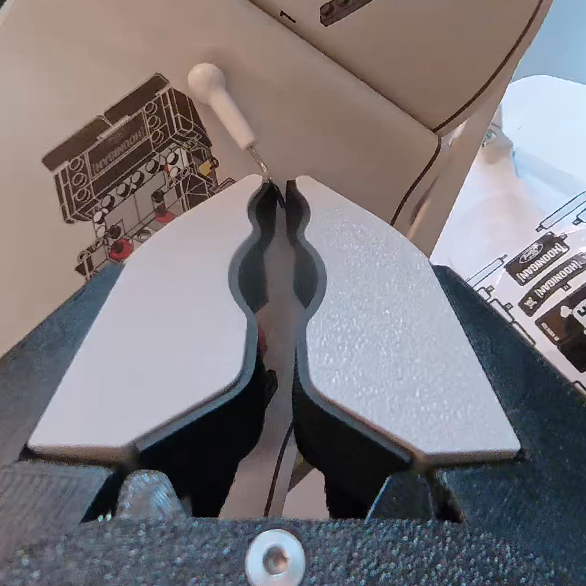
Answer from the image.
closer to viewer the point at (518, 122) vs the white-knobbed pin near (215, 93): the white-knobbed pin near (215, 93)
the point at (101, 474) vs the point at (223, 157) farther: the point at (223, 157)
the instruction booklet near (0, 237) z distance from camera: 4.9 inches
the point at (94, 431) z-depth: 2.7 inches
